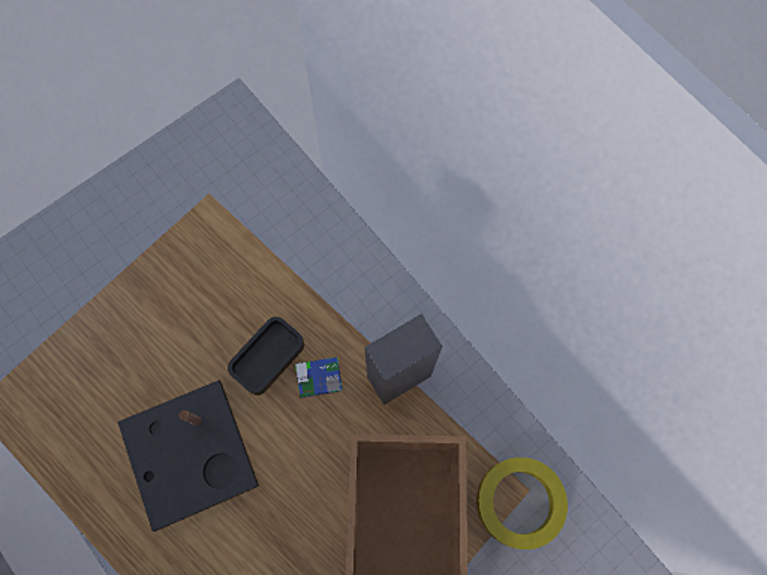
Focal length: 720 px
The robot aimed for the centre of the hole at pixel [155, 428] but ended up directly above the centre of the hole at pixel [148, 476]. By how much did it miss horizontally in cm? 6 cm
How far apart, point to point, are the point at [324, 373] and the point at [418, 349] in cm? 21 cm
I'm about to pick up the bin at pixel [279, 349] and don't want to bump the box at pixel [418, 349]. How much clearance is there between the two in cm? 10 cm
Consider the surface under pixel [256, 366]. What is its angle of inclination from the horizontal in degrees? 0°
